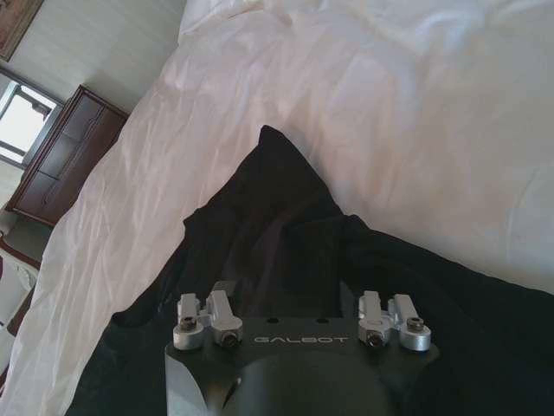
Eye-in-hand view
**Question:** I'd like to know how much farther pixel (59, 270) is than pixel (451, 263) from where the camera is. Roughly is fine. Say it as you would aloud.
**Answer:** Eight hundred forty-five millimetres

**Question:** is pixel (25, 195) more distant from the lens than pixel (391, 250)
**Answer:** Yes

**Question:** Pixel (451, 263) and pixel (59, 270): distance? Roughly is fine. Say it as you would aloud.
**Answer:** One thousand one hundred thirty-eight millimetres

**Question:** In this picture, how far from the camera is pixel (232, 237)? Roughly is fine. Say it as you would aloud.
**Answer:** Three hundred sixty-two millimetres

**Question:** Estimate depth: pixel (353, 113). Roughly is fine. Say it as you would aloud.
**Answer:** Three hundred ten millimetres

